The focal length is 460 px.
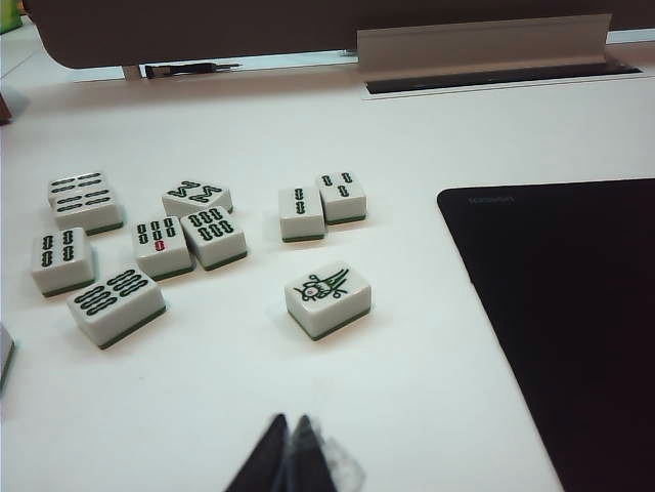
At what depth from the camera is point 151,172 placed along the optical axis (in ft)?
1.477

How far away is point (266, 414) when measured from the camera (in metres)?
0.233

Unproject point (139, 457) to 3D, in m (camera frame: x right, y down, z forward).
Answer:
(-0.092, 0.098, 0.218)

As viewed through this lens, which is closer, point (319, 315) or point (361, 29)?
point (319, 315)

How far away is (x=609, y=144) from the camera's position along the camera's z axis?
1.512 ft

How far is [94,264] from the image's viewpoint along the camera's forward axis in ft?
1.109

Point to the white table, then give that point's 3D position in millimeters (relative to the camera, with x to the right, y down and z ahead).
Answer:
(430, 132), at (101, -123, 500)

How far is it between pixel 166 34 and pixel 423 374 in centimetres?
60.1

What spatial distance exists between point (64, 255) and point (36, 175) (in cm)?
19.7

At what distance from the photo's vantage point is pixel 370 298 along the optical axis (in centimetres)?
29.7

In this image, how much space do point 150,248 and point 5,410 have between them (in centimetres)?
12.0

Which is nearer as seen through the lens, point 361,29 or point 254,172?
point 254,172

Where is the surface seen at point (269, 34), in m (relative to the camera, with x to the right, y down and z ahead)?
(-0.094, -0.300, 0.658)

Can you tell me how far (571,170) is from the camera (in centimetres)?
42.1

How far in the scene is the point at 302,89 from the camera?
0.624m

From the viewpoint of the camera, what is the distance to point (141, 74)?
689mm

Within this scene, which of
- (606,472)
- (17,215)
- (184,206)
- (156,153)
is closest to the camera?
(606,472)

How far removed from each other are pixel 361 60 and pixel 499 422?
0.561 m
